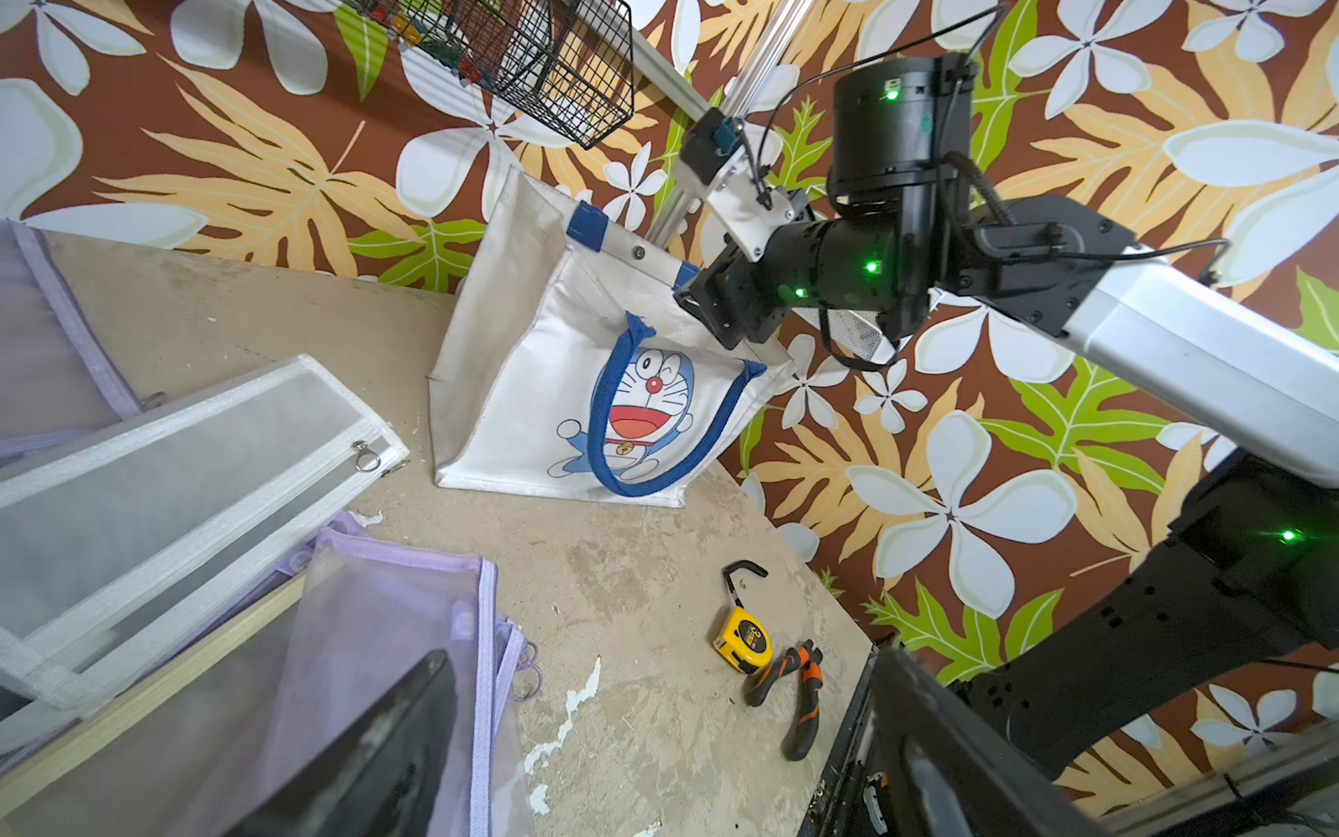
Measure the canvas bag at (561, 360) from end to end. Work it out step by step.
Real size ≈ 32.0 cm
Opposite edges: (452, 316), (738, 433)
Size in pixels = √((738 - 452)² + (433 - 316)²) = 309 px
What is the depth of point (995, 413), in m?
0.623
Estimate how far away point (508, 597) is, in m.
0.385
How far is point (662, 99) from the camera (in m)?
0.710
